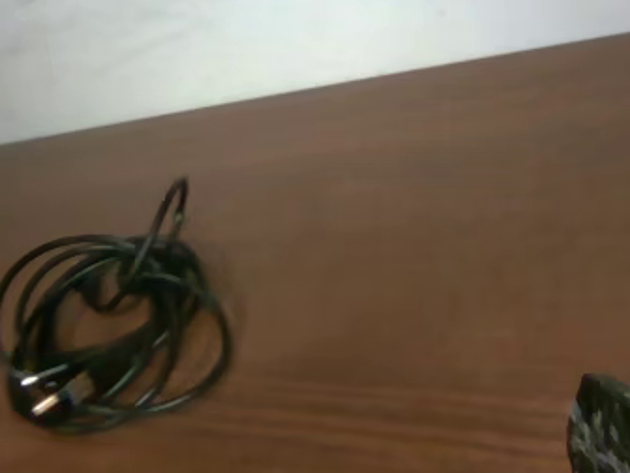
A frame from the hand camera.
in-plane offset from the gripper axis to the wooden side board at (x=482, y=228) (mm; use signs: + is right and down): 125, 115
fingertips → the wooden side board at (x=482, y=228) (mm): 311
